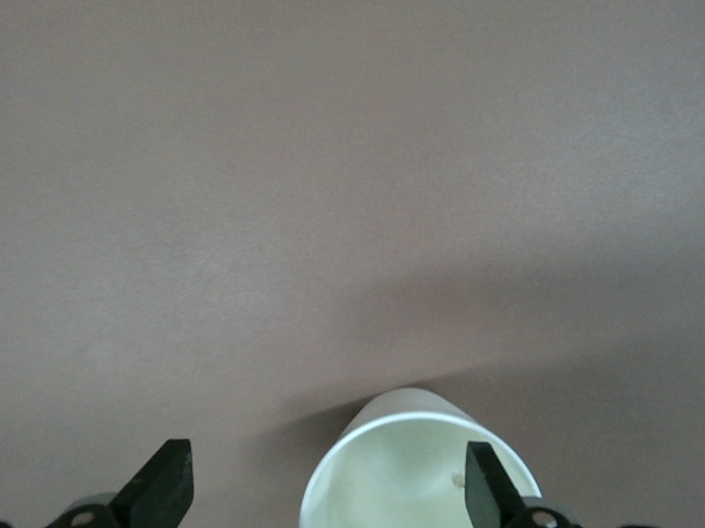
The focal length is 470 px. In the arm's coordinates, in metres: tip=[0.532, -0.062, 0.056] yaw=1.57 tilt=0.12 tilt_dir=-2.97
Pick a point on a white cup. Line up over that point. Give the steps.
White cup: pixel (382, 508)
Where the gripper would land: (328, 467)
Offset right in the picture ≈ 0.019 m
Offset up in the picture ≈ -0.035 m
Picture right, in the arm's axes = (cos(yaw), sin(yaw)) = (cos(1.57), sin(1.57)) = (0.001, 1.000)
Picture up, in the arm's axes = (-sin(yaw), cos(yaw)) = (-1.000, 0.001)
Move = offset right * picture right + offset up * picture up = 0.019 * (0.001, 1.000) + (-0.035) * (-1.000, 0.001) = (0.035, 0.019) m
Target = tip + move = (0.532, -0.062) + (0.035, 0.019) = (0.567, -0.043) m
Length of the move = sqrt(0.035^2 + 0.019^2) = 0.040 m
Lined up before moving (within 0.02 m)? 0.040 >= 0.02, so no
